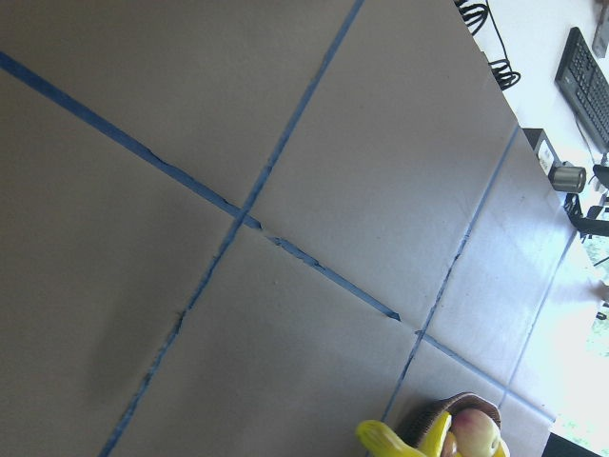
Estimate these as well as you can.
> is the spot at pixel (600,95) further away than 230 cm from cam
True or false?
False
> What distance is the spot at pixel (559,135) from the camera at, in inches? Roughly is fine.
~43 in
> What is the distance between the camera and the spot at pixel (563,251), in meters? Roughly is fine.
~1.01 m
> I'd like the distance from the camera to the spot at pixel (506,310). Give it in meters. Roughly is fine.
~0.87 m
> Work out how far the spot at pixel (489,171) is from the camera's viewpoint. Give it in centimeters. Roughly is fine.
~73 cm
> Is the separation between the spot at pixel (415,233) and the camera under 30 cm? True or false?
False
